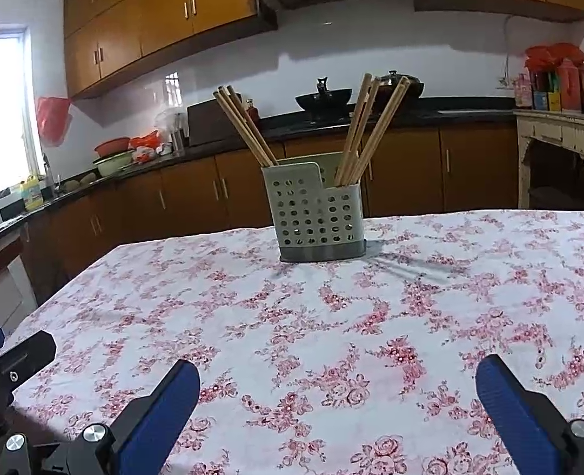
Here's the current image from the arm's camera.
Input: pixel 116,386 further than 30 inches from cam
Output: No.
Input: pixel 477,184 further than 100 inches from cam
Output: No.
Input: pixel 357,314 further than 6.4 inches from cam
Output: Yes.
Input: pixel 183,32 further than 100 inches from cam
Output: No.
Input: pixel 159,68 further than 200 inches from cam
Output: No.
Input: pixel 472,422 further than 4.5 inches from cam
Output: Yes.
